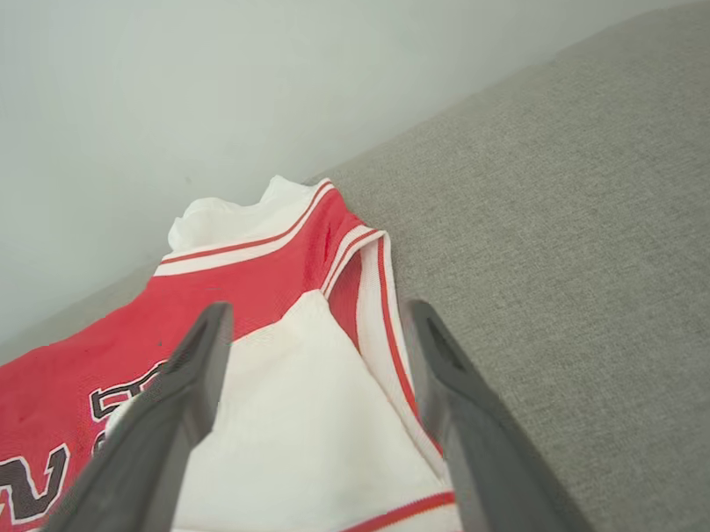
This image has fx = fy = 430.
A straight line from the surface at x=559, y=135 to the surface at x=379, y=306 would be 5.8 inches long.
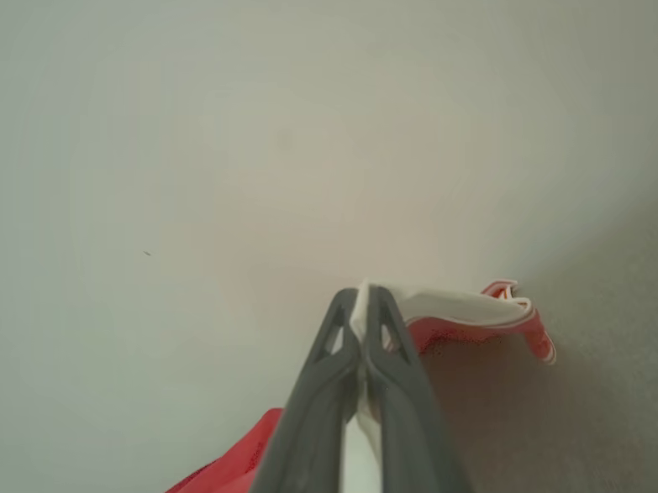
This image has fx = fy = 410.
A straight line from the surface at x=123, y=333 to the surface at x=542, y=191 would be 21.9 inches long.
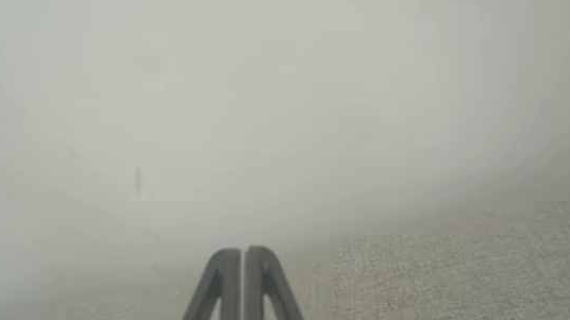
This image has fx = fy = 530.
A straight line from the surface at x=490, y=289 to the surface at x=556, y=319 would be 1.1 inches long.
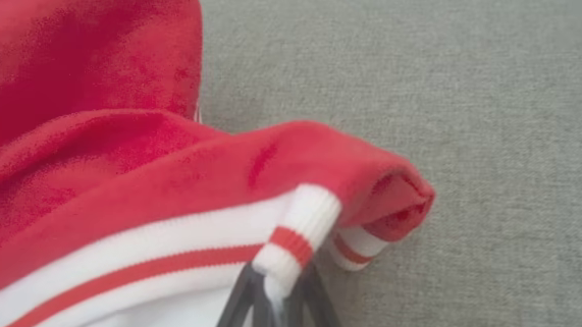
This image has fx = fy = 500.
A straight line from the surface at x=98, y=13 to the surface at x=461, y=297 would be 4.8 inches long.
